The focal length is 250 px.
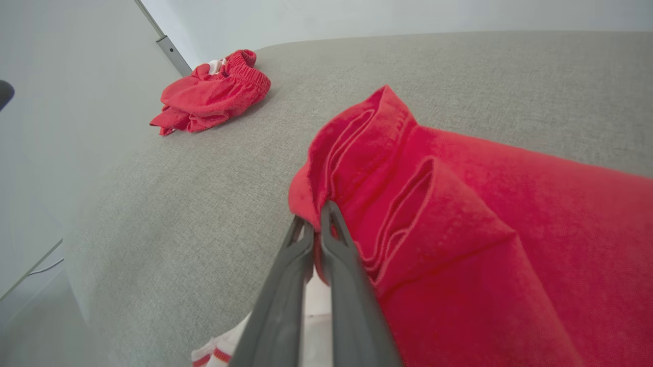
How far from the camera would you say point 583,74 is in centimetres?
15.5

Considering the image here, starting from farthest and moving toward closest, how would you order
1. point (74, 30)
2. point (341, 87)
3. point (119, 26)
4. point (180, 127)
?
1. point (119, 26)
2. point (74, 30)
3. point (180, 127)
4. point (341, 87)

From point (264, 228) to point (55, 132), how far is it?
0.99m

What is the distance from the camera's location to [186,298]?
16.9 cm

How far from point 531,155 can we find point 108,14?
1.16m

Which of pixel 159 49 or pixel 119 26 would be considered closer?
pixel 119 26

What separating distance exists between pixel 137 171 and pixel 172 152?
0.06 meters

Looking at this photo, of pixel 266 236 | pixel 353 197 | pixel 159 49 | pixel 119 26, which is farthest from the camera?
pixel 159 49

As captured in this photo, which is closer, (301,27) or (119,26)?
(301,27)

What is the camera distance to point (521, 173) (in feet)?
0.41

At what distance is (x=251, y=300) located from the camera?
0.481ft

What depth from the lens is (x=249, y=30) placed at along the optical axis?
70.2 centimetres

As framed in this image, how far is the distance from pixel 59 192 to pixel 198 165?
0.89m

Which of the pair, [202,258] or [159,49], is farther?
[159,49]

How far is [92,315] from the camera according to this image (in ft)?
0.68

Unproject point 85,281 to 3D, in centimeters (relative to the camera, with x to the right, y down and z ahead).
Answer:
(-24.2, 8.1, 23.7)

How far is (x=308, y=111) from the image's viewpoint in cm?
23.6

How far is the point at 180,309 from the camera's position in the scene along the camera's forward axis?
0.548 ft

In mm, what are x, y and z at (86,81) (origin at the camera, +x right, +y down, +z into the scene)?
(-761, -378, 747)

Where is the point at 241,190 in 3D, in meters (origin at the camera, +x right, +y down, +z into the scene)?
(-0.071, -0.009, 0.203)

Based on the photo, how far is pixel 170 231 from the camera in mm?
216

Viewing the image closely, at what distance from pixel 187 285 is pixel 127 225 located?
0.457 feet

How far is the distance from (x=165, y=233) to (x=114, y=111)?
908mm
